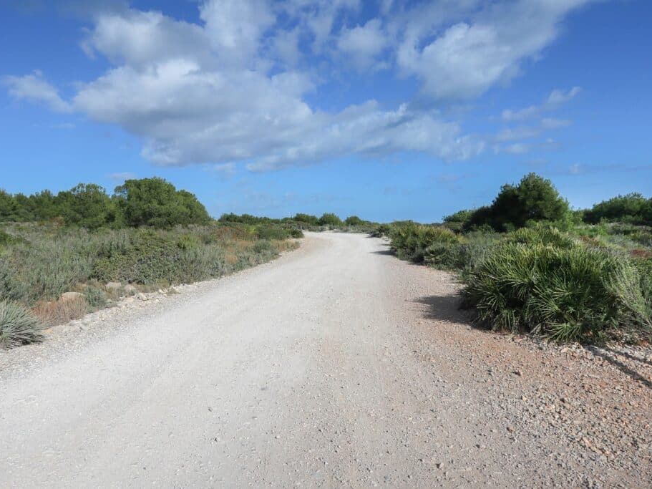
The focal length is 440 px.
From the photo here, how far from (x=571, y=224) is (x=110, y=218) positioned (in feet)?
95.3

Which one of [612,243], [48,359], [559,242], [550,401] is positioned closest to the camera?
[550,401]

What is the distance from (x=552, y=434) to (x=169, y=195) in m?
33.0

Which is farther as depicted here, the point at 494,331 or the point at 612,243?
the point at 612,243

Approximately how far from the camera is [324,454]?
352cm

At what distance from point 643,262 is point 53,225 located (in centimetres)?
3499

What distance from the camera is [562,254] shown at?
7.58 metres

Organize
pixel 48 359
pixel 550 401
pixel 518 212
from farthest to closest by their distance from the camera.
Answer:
pixel 518 212, pixel 48 359, pixel 550 401

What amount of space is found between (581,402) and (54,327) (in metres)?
7.86

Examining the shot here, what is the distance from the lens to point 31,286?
31.1ft

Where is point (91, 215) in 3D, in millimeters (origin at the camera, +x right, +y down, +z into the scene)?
(-15976, -1995, 29796)

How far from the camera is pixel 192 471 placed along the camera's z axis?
10.8ft

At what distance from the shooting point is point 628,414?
13.5 ft

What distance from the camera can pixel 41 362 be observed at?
571 cm

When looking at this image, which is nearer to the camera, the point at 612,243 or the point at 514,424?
the point at 514,424

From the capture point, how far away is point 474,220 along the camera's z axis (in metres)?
26.8

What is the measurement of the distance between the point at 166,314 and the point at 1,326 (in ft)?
9.04

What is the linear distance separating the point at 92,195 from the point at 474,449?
32.2m

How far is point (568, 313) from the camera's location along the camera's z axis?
645cm

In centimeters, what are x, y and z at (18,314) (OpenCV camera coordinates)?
(-476, 109, 676)

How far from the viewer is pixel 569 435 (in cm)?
379

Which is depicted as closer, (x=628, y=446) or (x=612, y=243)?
(x=628, y=446)

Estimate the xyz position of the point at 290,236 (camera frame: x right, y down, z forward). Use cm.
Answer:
(-259, -58, 3251)
